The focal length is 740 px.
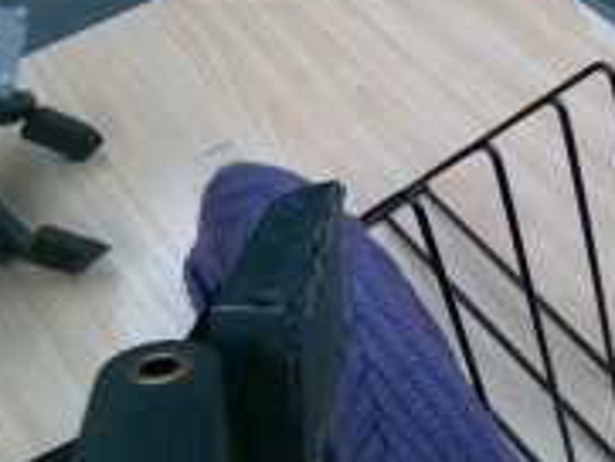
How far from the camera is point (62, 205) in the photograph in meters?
0.458

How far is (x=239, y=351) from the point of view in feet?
0.245

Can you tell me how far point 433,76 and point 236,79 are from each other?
13.1 centimetres

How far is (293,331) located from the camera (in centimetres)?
7.5

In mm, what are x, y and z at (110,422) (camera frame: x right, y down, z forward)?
(-16, 16, 65)

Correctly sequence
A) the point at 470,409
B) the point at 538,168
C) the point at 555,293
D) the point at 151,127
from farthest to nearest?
the point at 151,127 > the point at 538,168 > the point at 555,293 > the point at 470,409

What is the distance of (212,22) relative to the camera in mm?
532

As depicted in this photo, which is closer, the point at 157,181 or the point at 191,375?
the point at 191,375

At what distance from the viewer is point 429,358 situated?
0.205 meters

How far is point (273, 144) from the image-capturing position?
0.466 meters

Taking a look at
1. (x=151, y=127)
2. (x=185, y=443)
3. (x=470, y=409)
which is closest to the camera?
(x=185, y=443)

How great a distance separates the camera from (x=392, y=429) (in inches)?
8.23

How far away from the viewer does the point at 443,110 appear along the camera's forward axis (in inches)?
18.44

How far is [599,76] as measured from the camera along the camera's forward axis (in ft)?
1.557

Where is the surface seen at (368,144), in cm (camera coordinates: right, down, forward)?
(3.9, -5.4, 45.9)

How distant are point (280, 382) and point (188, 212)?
377 mm

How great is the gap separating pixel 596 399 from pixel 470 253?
10.3 centimetres

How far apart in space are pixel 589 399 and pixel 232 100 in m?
0.286

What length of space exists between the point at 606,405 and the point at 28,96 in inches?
13.81

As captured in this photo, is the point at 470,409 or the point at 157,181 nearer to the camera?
the point at 470,409

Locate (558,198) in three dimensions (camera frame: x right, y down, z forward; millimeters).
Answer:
(150, -19, 424)

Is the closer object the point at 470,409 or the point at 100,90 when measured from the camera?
the point at 470,409
